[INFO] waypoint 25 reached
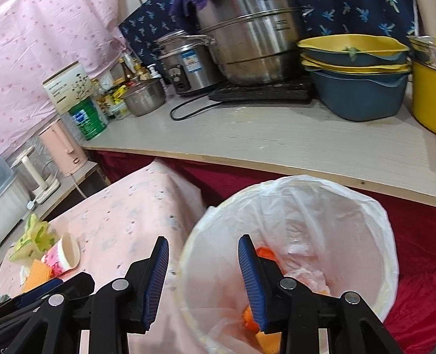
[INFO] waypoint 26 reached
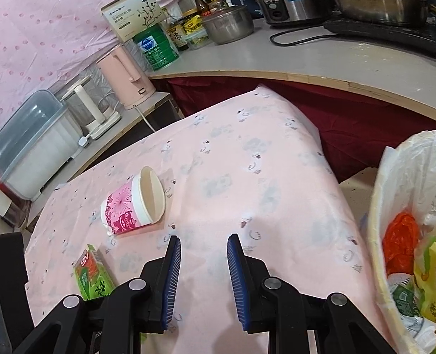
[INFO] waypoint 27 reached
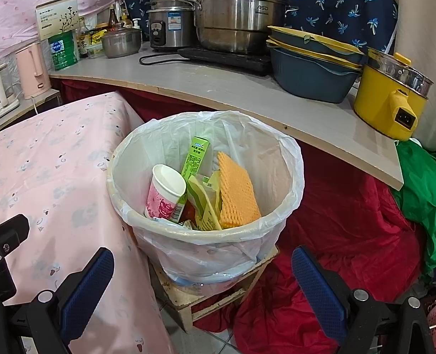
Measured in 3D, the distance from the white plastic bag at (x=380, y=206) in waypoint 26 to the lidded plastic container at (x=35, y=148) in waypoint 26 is 89.2 cm.
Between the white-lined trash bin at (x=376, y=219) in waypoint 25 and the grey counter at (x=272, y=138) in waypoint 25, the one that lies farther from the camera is the grey counter.
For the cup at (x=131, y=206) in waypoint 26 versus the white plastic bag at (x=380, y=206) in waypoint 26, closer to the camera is the white plastic bag.
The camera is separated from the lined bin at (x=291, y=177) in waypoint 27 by 26.6 cm.
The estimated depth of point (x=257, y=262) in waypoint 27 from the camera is 29.4 cm.
